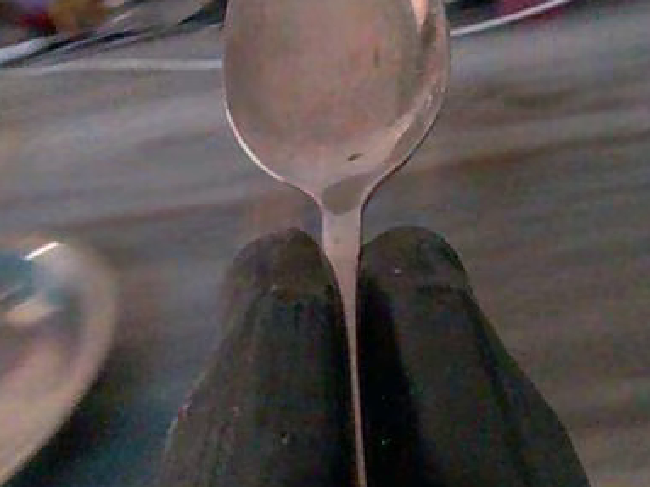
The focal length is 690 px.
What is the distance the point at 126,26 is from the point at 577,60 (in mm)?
347

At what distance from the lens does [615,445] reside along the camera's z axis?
0.606 feet

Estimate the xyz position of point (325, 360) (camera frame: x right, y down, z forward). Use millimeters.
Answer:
(0, 11, 68)

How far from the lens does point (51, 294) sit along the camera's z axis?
0.797ft

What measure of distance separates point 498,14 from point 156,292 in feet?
0.909

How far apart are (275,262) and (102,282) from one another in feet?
0.530

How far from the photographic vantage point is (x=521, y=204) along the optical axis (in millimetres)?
273

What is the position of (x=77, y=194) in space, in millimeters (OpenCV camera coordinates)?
(-125, -25, 338)

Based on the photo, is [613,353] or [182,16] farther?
[182,16]

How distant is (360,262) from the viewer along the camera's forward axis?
3.87 inches

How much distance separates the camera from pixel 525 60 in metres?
0.375

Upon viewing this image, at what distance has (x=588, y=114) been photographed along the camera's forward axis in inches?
12.58

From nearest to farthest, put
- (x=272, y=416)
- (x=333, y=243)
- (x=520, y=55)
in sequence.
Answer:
1. (x=272, y=416)
2. (x=333, y=243)
3. (x=520, y=55)

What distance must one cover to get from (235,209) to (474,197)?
10.2cm

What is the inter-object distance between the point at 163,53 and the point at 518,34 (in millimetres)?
241

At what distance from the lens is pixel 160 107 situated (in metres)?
0.408

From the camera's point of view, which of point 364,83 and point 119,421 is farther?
point 119,421

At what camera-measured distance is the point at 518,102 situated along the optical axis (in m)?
0.339

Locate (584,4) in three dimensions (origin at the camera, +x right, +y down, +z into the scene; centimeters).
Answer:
(15.7, -14.5, 41.9)

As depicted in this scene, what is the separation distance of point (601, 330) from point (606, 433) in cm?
3.9

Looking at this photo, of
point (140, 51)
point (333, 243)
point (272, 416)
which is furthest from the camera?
point (140, 51)

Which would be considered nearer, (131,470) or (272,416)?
(272,416)

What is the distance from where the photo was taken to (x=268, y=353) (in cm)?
6.6
